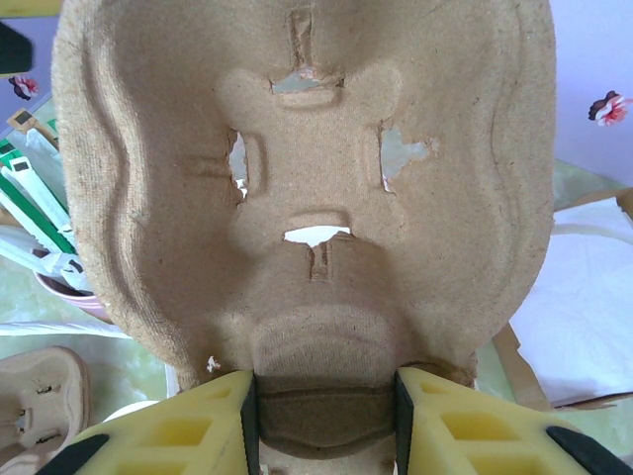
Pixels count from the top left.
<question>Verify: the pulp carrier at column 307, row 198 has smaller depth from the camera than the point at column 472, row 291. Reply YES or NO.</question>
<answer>NO</answer>
